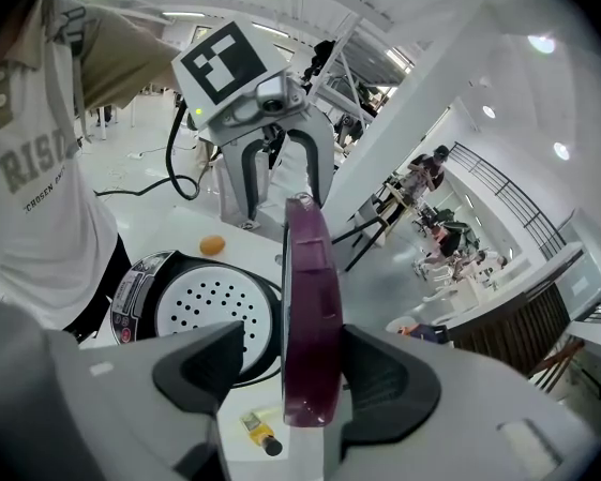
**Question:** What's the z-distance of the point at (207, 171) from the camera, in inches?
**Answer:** 73.5 in

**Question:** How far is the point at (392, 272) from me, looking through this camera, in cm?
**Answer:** 216.0 cm

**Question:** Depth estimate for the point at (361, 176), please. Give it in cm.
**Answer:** 100.4 cm

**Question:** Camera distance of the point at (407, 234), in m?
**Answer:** 3.546 m

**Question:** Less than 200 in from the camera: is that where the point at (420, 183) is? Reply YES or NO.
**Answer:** YES

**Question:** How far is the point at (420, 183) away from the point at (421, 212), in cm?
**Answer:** 318.4 cm

